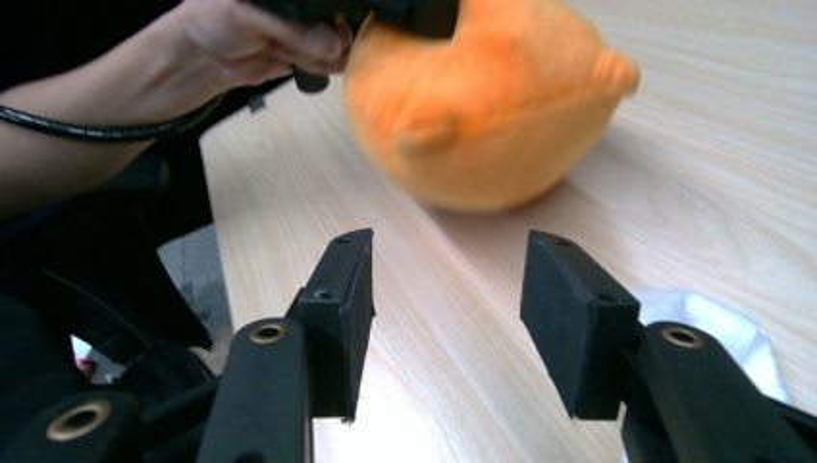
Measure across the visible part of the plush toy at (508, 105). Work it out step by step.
Physical size ≈ 12.5 cm
Edge pixels: (345, 105), (617, 105)
Apparent size = 617 - 345 = 272 px
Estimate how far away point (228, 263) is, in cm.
32.2
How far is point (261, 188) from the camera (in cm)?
38.7
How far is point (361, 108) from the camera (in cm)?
19.3
